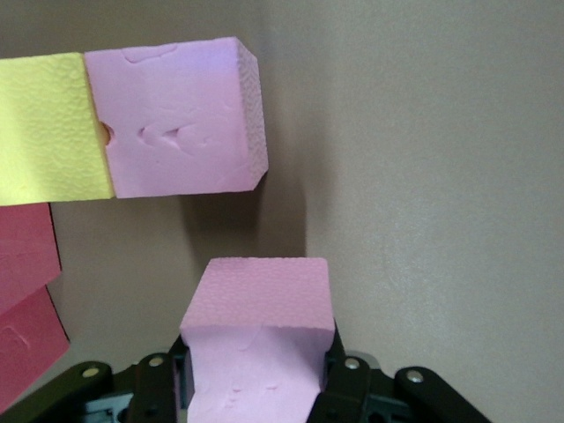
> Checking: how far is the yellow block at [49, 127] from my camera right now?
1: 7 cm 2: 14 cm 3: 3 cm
2
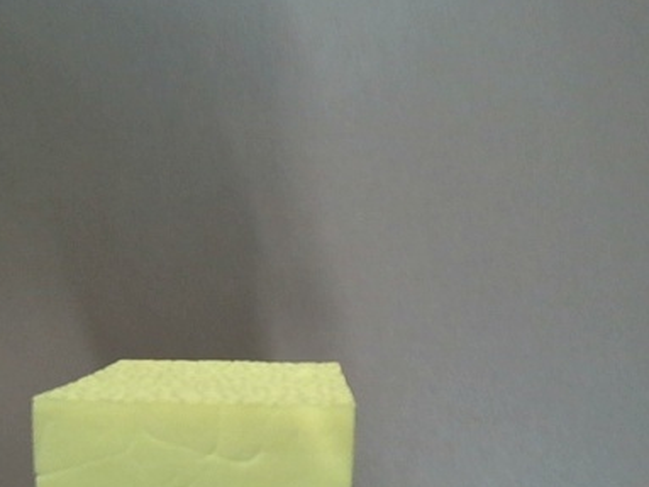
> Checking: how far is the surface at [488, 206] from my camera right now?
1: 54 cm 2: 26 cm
2
